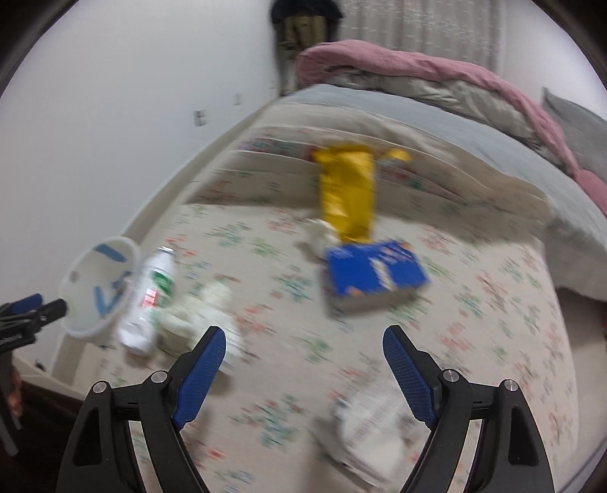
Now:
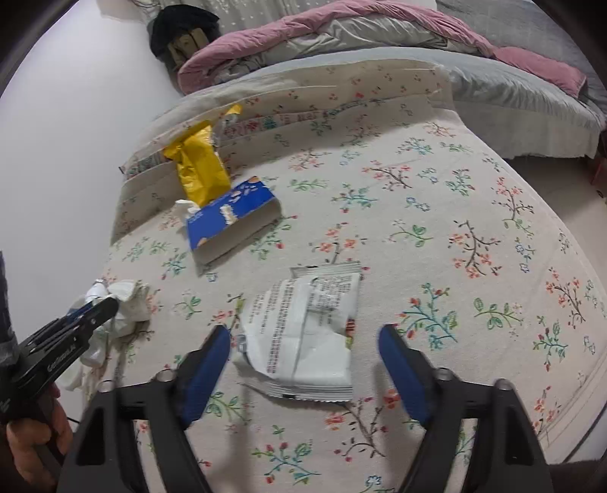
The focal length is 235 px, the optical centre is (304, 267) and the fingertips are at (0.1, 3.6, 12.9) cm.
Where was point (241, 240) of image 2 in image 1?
[381, 302]
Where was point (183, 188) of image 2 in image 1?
[321, 204]
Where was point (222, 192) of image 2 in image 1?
[362, 233]
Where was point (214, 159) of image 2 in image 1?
[369, 197]
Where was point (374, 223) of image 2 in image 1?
[478, 334]
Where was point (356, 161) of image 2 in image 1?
[472, 264]
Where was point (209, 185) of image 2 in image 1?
[355, 220]
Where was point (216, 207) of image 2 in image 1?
[366, 255]
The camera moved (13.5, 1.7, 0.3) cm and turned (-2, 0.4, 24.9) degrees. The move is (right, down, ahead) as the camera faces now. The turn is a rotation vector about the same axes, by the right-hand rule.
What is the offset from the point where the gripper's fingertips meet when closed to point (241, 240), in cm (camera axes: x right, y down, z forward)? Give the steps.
In image 1: (381, 302)
Lens distortion: small
With the camera's turn undone = (381, 302) rotated by (2, -0.4, -24.9) degrees = (385, 259)
Shift in x = 385 − 241 = 144 px
Pixels from centre = 385 − 304 = 81 px
Depth = (focal length × move right − pixels from centre × move ahead) / shift = (235 × 13.5 − 81 × 0.3) / 144 = (3172.5 − 24.3) / 144 = 3148.2 / 144 = 21.9 cm
Right of the camera ≈ -6.0 cm
Down from the camera ≈ -2.6 cm
From the fingertips = (right, down, depth) − fingertips = (-6.0, -2.6, 21.9) − (0.1, 3.6, 12.9) = (-6.1, -6.2, 9.0) cm
Between the fingers? no
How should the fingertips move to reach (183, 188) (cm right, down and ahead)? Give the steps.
In image 1: (321, 204)
Lens distortion: too large to triangulate
Estimated depth ≈ 25.0 cm
Right of the camera ≈ -14.9 cm
Down from the camera ≈ -9.7 cm
From the fingertips = (right, down, depth) − fingertips = (-14.9, -9.7, 25.0) − (0.1, 3.6, 12.9) = (-15.0, -13.3, 12.1) cm
Between the fingers? no
